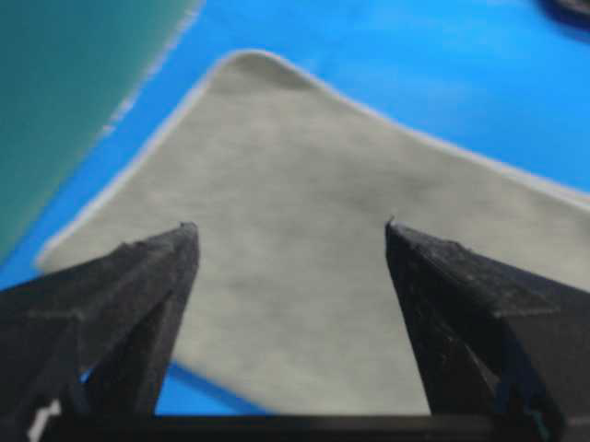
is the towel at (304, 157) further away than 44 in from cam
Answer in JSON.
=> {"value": false}
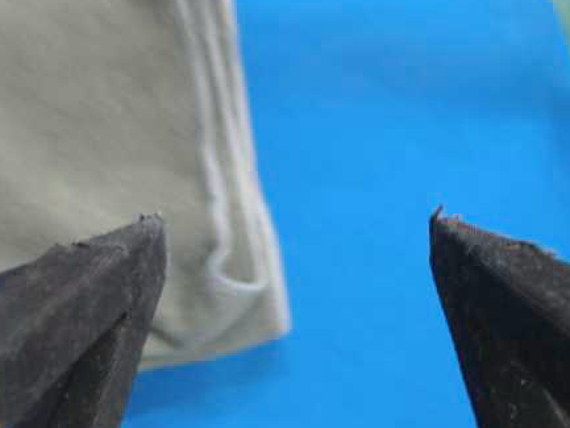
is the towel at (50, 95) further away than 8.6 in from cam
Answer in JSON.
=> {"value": true}
